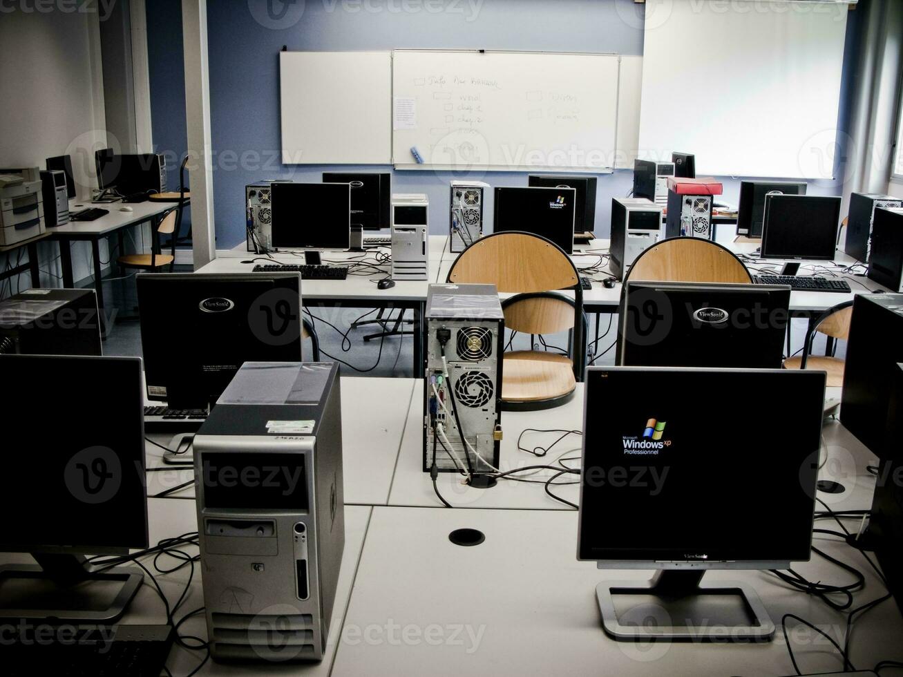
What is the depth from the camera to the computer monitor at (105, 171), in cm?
630.9
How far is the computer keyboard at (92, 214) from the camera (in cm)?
541.4
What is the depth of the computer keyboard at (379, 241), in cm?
496.5
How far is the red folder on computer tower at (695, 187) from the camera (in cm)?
442.2
